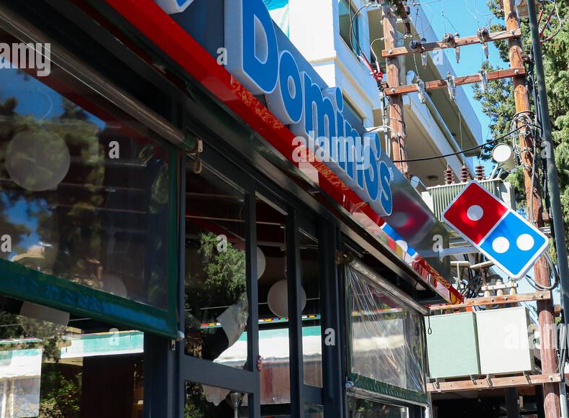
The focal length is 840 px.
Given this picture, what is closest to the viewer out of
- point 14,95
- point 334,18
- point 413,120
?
point 14,95

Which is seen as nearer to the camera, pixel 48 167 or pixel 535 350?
pixel 48 167

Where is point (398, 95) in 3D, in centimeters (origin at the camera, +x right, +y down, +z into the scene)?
(253, -253, 1856)

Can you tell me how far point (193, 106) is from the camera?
5.42 metres

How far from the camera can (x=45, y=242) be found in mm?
4191

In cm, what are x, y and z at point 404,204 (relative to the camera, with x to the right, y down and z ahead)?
(142, -5, 989)

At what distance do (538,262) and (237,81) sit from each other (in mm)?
14351

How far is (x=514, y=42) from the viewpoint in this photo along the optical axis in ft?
59.4

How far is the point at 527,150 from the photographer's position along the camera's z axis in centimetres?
1765

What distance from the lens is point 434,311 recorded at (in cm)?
2346

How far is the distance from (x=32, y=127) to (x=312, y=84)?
294 centimetres

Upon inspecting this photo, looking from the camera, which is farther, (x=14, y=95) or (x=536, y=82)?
(x=536, y=82)

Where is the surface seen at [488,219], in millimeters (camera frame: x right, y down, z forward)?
(2765, 138, 11311)

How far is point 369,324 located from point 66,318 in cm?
364

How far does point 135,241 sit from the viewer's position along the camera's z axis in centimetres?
493

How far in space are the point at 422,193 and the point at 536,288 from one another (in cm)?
467

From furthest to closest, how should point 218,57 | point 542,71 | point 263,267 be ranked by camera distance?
1. point 542,71
2. point 263,267
3. point 218,57

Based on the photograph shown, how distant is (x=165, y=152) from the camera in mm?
5228

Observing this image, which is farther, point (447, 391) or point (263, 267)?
point (447, 391)

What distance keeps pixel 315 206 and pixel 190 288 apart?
2.00m

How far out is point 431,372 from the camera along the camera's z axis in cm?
2218

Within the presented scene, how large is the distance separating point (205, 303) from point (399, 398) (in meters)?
4.76

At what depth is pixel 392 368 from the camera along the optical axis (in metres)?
10.2
